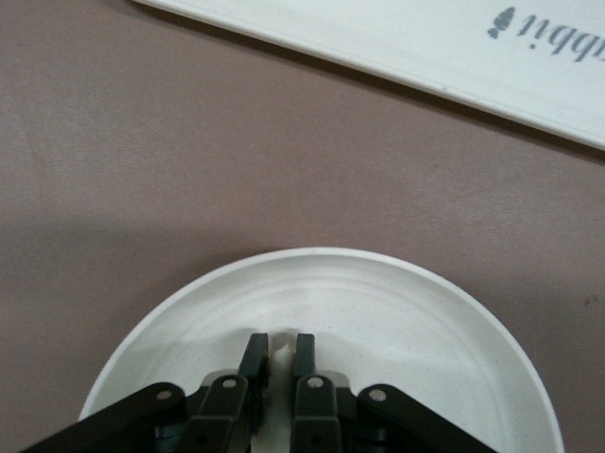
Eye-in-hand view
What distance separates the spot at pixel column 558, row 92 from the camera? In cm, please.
around 16.8 centimeters

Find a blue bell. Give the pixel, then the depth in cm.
not in frame

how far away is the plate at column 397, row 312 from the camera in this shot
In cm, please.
around 16.0 centimeters

